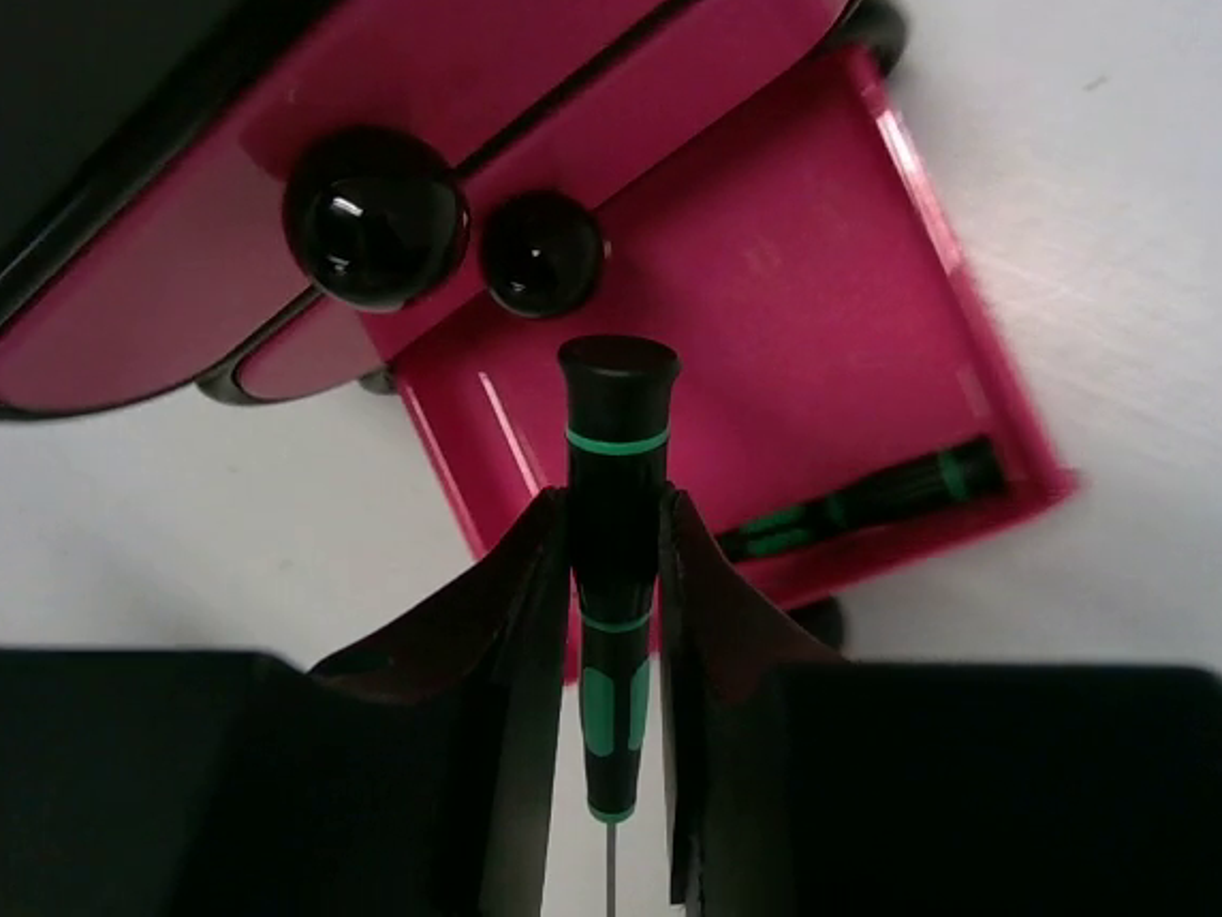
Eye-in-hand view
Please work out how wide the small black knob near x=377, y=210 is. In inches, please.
1.2 inches.
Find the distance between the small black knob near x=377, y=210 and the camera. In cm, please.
13.7 centimetres.
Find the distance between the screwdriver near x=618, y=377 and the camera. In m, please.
0.127 metres.
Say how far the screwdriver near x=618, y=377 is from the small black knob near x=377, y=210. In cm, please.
5.0 centimetres.
